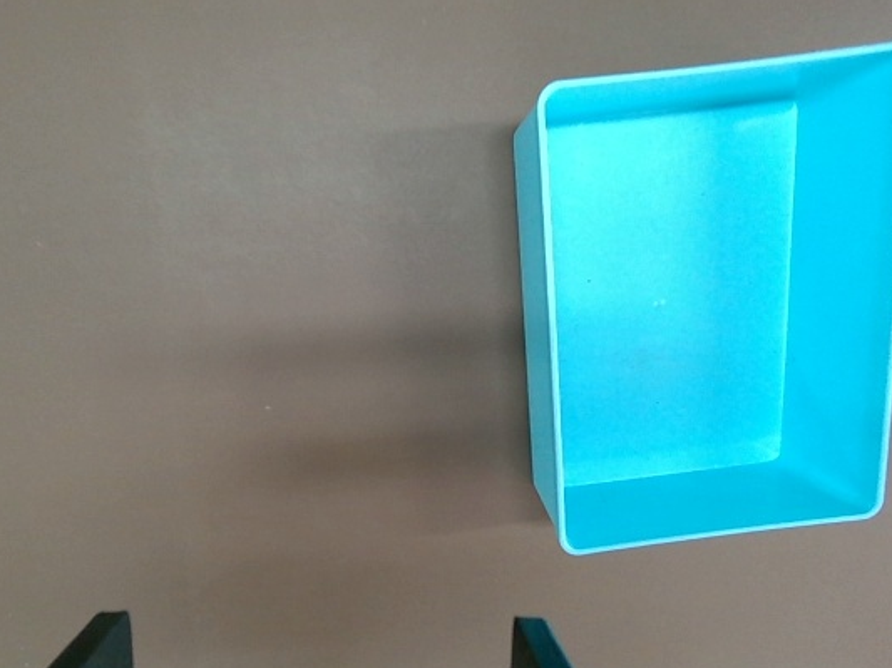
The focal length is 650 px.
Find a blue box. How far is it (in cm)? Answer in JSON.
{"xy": [710, 211], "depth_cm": 51.7}
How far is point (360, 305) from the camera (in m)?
0.524
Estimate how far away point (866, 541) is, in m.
0.591
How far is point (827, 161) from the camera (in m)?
0.482
